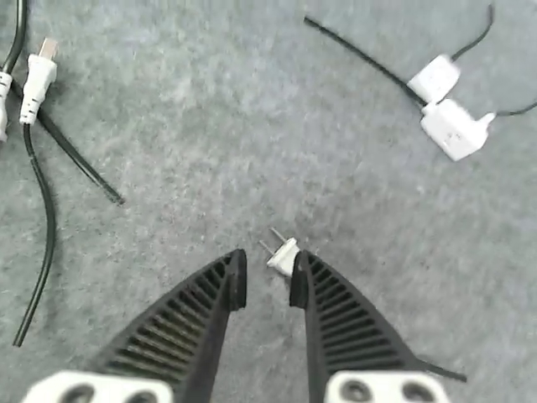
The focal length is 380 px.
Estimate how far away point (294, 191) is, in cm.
28.0
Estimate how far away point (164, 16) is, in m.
0.28
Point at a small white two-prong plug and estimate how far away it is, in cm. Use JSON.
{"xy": [283, 254], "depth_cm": 25.6}
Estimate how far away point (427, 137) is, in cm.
33.6
